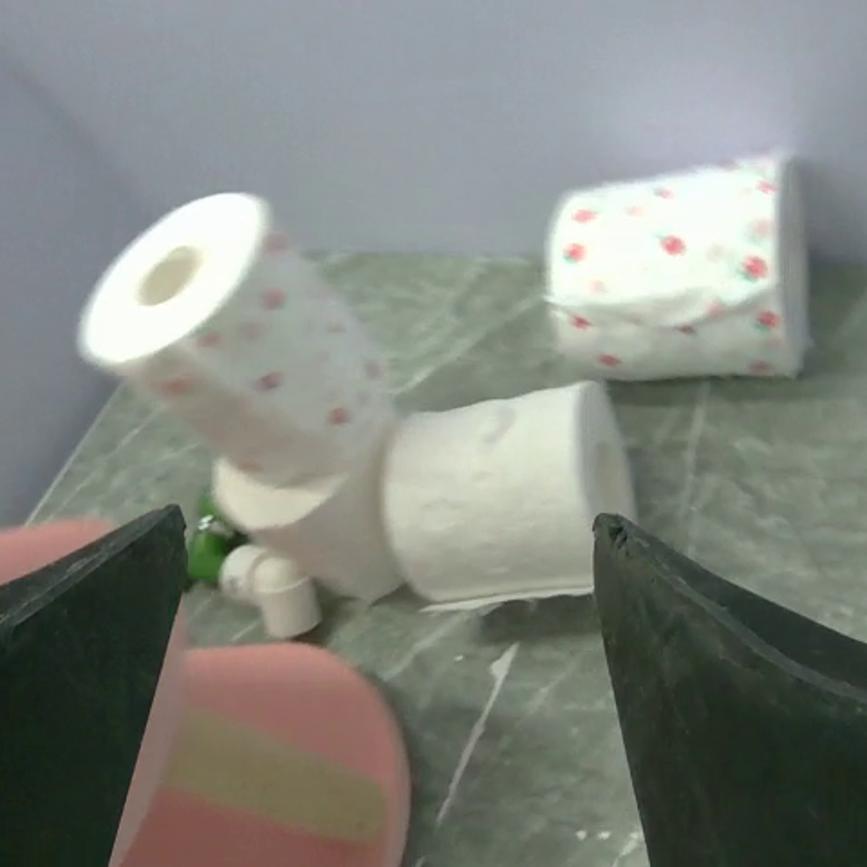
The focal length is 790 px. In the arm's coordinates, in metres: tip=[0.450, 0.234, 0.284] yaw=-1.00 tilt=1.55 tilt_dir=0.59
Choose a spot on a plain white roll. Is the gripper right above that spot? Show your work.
Plain white roll: pixel (508, 468)
Going straight down, the gripper lands at: (715, 818)
Error right in the picture ≈ -0.041 m
Error up in the picture ≈ 0.134 m
Picture right, in the arm's axes = (cos(yaw), sin(yaw)) = (cos(-1.00), sin(-1.00)) = (0.540, -0.841)
Picture up, in the arm's axes = (-sin(yaw), cos(yaw)) = (0.841, 0.540)
Move = error right × picture right + error up × picture up = -0.041 × (0.540, -0.841) + 0.134 × (0.841, 0.540) = (0.091, 0.107) m
Target = tip + move = (0.450, 0.234) + (0.091, 0.107) = (0.541, 0.341) m
Length of the move = √(0.091² + 0.107²) = 0.140 m
Lined up (within 0.02 m)? 0.140 ≥ 0.02, so no
